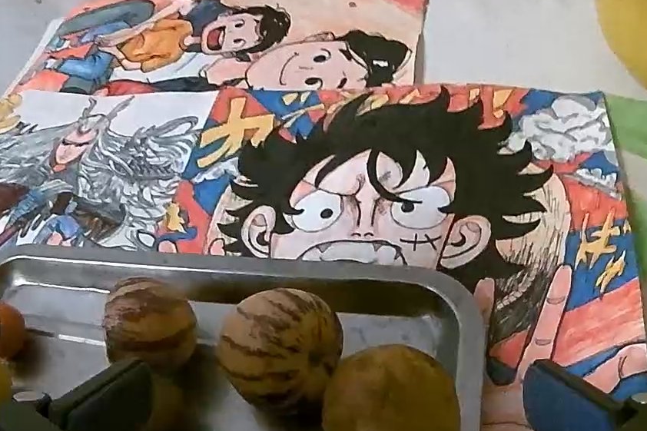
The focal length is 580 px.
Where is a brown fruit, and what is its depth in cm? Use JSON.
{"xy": [282, 340], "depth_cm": 22.0}
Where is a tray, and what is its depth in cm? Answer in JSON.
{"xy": [60, 288], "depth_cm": 31.6}
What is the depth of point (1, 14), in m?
0.574
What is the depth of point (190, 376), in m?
0.266
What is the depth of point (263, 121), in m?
0.378
